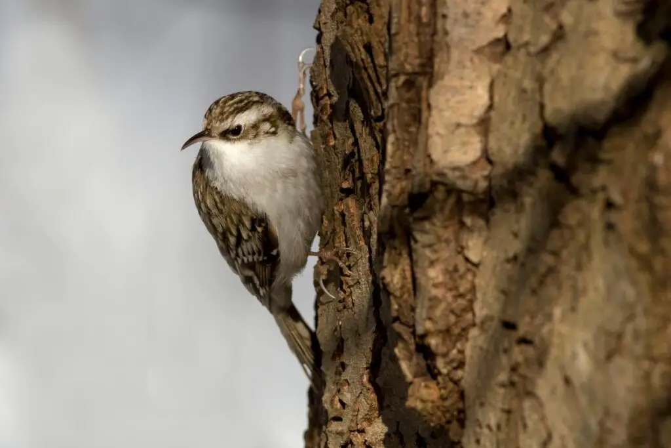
Set the gripper width for the treecreeper: how wide is it? -> 45 mm.
